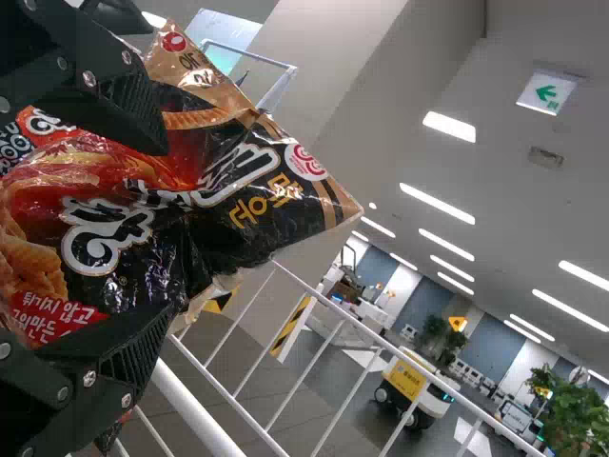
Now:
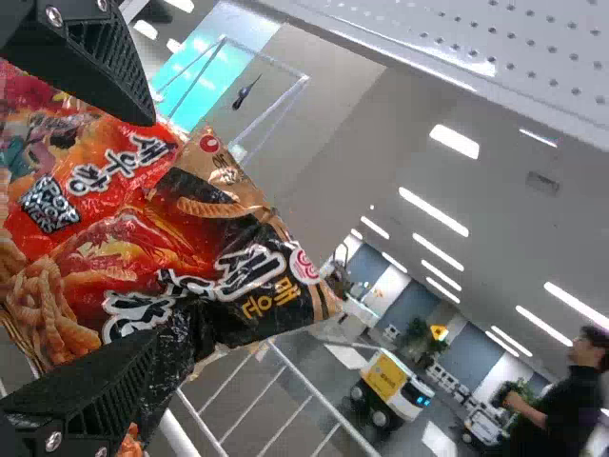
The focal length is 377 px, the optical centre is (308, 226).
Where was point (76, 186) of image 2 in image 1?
[36, 124]
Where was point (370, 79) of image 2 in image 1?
[359, 65]
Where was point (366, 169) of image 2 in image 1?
[365, 159]
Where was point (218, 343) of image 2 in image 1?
[215, 273]
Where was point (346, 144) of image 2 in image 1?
[342, 133]
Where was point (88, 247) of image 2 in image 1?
[40, 155]
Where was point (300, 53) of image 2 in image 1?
[285, 49]
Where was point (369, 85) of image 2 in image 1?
[358, 70]
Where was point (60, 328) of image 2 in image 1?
[6, 252]
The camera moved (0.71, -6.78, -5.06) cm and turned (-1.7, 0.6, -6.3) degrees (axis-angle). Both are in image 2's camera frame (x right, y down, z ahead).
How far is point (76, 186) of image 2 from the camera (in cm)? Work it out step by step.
Match in image 1: (36, 124)
Lens distortion: small
With the camera's turn undone = (36, 124) rotated by (1.7, -0.6, 6.3) degrees = (41, 81)
Shift in y = 81 − 186 = -105 px
Pixels from centre = 81 − 226 = -145 px
Depth = (focal length × move down − pixels from centre × move ahead) ÷ shift = (377 × (-6.78) − (-145) × (-5.06)) ÷ (-105) = (-2556.06 − 733.7) ÷ (-105) = -3289.76 ÷ (-105) = 31.3 cm
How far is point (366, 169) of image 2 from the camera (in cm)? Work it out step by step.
Match in image 1: (365, 159)
Lens distortion: small
With the camera's turn undone = (365, 159) rotated by (1.7, -0.6, 6.3) degrees = (369, 154)
Shift in y = 154 − 169 = -15 px
Pixels from centre = 154 − 226 = -72 px
Depth = (focal length × move down − pixels from centre × move ahead) ÷ shift = (377 × (-6.78) − (-72) × (-5.06)) ÷ (-15) = (-2556.06 − 364.32) ÷ (-15) = -2920.38 ÷ (-15) = 194.7 cm
